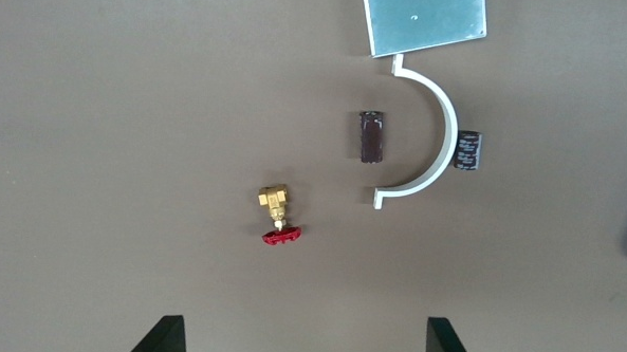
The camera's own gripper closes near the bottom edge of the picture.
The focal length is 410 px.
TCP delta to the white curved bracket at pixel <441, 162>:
15.2 centimetres right / 6.0 centimetres up / 37.2 centimetres forward
